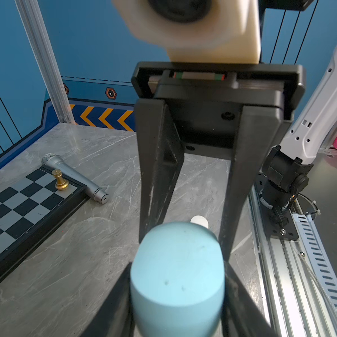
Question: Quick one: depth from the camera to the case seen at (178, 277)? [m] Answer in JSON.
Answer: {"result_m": 0.076}

